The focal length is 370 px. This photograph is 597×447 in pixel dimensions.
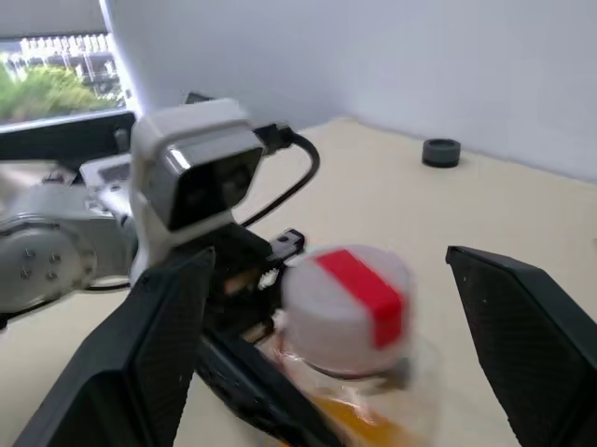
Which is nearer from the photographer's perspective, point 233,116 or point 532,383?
point 532,383

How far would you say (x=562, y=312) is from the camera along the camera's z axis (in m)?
0.065

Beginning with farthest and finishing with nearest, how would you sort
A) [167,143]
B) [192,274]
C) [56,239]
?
[56,239] → [167,143] → [192,274]

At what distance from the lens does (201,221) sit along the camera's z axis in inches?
6.58

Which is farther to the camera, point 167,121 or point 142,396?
point 167,121

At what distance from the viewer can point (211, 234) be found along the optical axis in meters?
0.181

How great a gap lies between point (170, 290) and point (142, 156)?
0.085 metres

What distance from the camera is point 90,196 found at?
0.228 metres

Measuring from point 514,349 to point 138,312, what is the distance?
7.5 centimetres

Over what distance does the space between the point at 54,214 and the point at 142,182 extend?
91 mm

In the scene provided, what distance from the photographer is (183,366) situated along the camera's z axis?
0.078 m

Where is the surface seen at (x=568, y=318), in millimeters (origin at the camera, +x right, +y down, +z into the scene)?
(48, 17, 64)

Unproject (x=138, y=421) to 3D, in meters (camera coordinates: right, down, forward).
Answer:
(-0.026, 0.033, 0.061)

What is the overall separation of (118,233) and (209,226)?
7.7 centimetres

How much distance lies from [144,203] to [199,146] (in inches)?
1.58

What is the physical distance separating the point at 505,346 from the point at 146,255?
15.7cm

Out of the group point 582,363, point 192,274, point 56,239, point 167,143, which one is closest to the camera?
point 582,363

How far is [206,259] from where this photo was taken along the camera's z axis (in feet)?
0.323

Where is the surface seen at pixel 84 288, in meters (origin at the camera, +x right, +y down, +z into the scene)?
(-0.130, 0.040, 0.226)

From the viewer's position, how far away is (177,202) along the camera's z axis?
14.3 cm

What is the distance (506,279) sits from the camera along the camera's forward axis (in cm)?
7.6

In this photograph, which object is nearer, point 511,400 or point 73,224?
point 511,400

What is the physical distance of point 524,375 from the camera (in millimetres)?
71
